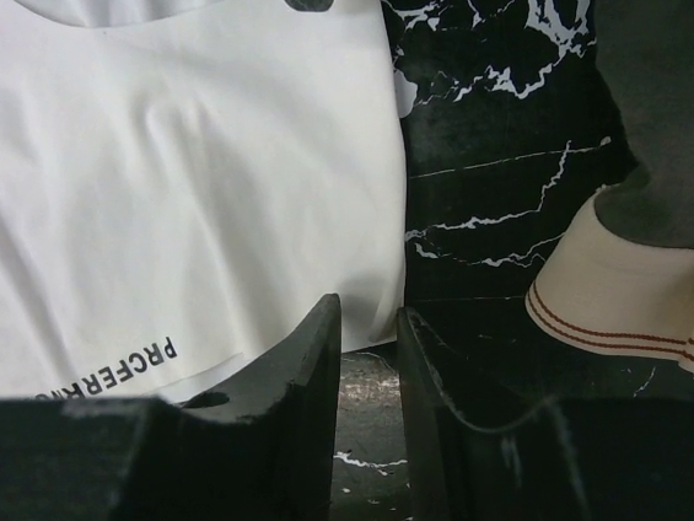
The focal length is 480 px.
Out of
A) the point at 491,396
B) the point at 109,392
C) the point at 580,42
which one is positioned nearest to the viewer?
the point at 491,396

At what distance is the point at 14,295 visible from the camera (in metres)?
0.183

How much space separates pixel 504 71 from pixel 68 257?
6.23 inches

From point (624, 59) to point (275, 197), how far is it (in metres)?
0.103

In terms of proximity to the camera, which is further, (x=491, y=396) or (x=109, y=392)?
(x=109, y=392)

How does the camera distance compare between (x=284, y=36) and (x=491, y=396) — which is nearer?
(x=491, y=396)

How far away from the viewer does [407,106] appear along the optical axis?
138 mm

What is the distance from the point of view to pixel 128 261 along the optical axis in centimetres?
17.0

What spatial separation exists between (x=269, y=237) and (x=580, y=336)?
96 mm

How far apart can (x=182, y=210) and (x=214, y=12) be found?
0.203 feet

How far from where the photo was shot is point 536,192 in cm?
13.5

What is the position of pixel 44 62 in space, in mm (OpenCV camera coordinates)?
(-98, -65, 159)

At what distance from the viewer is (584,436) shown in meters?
0.031

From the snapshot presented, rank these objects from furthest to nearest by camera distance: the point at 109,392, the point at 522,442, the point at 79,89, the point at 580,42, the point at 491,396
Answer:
the point at 109,392
the point at 79,89
the point at 580,42
the point at 491,396
the point at 522,442

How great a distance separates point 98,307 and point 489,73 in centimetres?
15.4

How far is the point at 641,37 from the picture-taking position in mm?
113

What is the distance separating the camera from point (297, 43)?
140 millimetres

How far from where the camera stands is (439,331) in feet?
0.495

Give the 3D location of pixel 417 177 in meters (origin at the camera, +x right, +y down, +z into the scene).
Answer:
(0.021, -0.025, 0.142)

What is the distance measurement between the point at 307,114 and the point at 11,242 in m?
0.121

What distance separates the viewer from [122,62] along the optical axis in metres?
0.153

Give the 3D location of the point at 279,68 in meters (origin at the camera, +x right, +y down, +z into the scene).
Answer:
(-0.020, -0.057, 0.143)

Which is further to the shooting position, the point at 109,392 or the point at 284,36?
the point at 109,392
